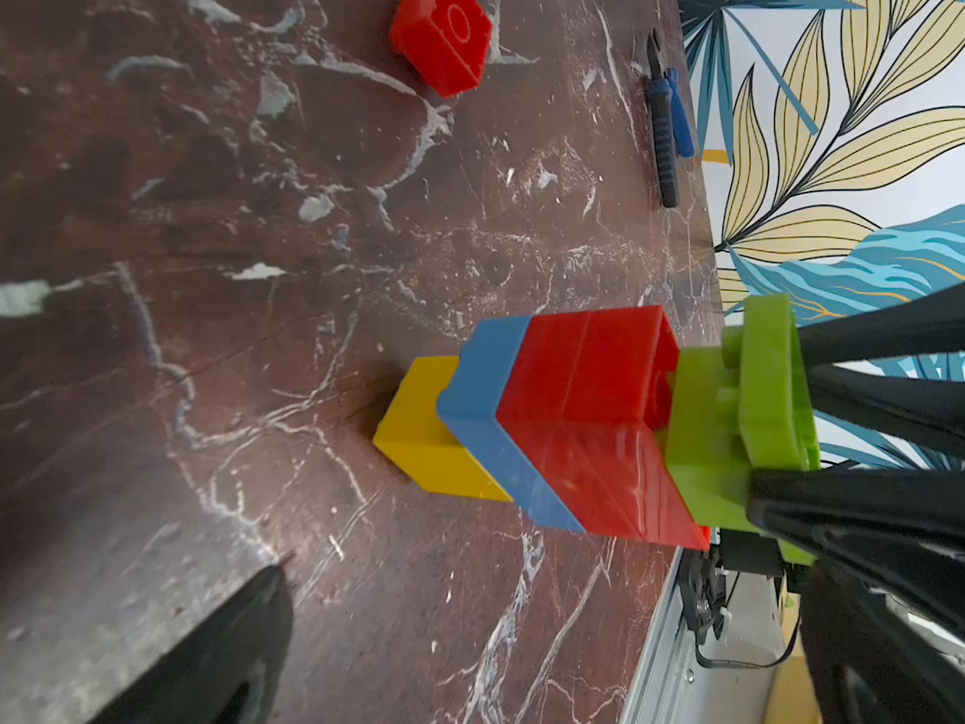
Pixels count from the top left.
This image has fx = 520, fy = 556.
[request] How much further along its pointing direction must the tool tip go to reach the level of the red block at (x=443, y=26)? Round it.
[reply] Estimated 15 cm.
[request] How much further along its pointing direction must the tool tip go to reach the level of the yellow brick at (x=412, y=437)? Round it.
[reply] Estimated 6 cm.
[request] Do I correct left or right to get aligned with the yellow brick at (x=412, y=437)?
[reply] Should be left.
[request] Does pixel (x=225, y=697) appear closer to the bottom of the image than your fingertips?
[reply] Yes.
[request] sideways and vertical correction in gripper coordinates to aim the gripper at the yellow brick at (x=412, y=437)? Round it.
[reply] The sideways and vertical offset from the gripper's axis to the yellow brick at (x=412, y=437) is 4 cm to the left and 2 cm down.
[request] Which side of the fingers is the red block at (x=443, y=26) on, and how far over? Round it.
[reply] 4 cm to the left to line up with the red block at (x=443, y=26).
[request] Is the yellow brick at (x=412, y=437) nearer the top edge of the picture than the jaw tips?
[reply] Yes.
